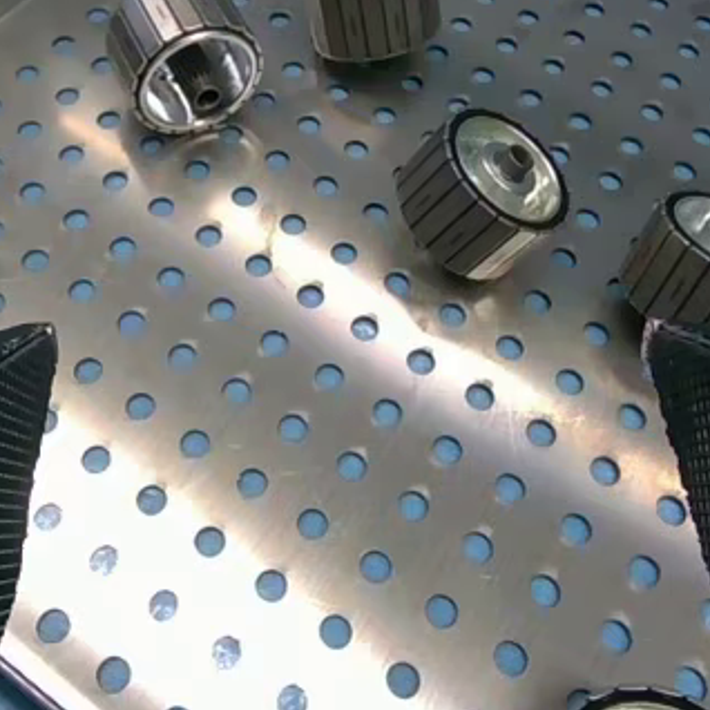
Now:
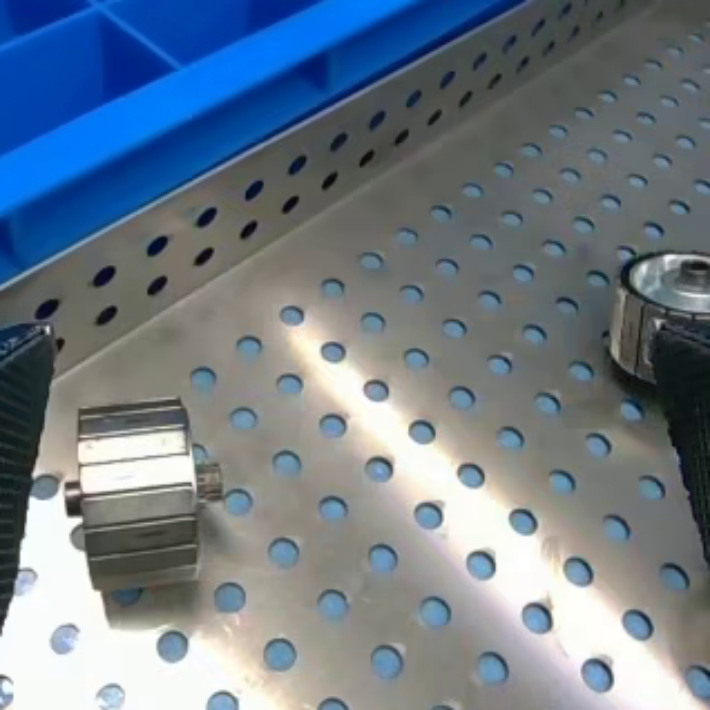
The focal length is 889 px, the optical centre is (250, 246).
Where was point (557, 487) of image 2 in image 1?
[274, 165]
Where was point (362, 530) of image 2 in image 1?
[103, 230]
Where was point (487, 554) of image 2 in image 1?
[214, 227]
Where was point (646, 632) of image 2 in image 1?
[351, 257]
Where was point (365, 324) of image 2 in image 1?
[95, 69]
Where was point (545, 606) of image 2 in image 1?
[266, 255]
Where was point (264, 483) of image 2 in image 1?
[15, 211]
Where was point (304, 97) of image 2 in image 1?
out of view
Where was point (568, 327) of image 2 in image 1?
[281, 37]
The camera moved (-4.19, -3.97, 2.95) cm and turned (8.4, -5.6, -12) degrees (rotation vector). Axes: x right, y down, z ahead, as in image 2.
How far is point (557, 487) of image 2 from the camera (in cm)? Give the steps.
Match in image 1: (274, 165)
Lens distortion: small
With the camera's turn undone = (274, 165) rotated by (-8.4, 5.6, 12) degrees = (364, 311)
Shift in x = 364 - 557 = -193 px
Pixels from centre = 364 - 250 = 114 px
Depth = (focal length * move right - pixels from centre * move ahead) / shift = (889 * (-4.19) - 114 * 2.95) / (-193) = (-3724.91 - 336.3) / (-193) = -4061.21 / (-193) = 21.0 cm
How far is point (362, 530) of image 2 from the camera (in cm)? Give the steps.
Match in image 1: (103, 230)
Lens distortion: small
With the camera's turn undone = (103, 230) rotated by (-8.4, 5.6, 12) degrees = (183, 338)
Shift in y = 338 - 530 = -192 px
Pixels from centre = 338 - 246 = 92 px
Depth = (focal length * move down - pixels from centre * move ahead) / shift = (889 * (-3.97) - 92 * 2.95) / (-192) = (-3529.33 - 271.4) / (-192) = -3800.73 / (-192) = 19.8 cm
